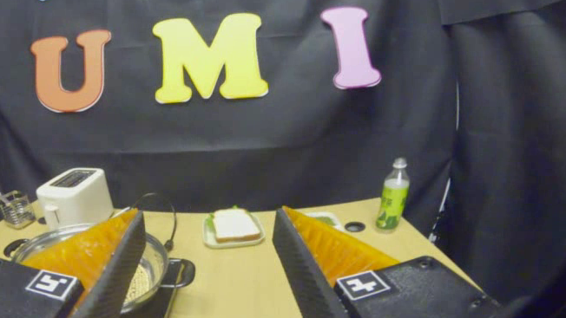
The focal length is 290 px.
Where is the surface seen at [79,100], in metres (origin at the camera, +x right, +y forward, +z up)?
(-0.648, 0.707, 0.195)

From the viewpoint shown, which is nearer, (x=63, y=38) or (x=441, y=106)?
(x=63, y=38)

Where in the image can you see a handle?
(184,273)

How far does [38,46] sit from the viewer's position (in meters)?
0.58

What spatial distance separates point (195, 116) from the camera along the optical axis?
850mm

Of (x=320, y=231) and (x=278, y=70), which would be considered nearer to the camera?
(x=320, y=231)

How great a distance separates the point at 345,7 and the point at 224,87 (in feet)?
1.82

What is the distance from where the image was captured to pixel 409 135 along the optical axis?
0.98 meters

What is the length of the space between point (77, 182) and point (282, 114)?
2.144 ft

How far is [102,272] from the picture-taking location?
81 mm

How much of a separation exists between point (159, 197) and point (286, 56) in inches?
27.36

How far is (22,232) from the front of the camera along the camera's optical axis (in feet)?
1.57

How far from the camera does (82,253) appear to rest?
8.9cm

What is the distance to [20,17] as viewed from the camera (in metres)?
0.54

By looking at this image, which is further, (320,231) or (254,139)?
(254,139)

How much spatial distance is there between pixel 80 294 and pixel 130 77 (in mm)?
874

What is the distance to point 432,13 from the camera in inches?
34.55

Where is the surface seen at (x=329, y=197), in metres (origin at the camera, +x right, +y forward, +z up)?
(0.173, 1.013, -0.160)

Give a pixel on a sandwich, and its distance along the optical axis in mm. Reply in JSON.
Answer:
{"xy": [233, 225], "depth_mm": 673}
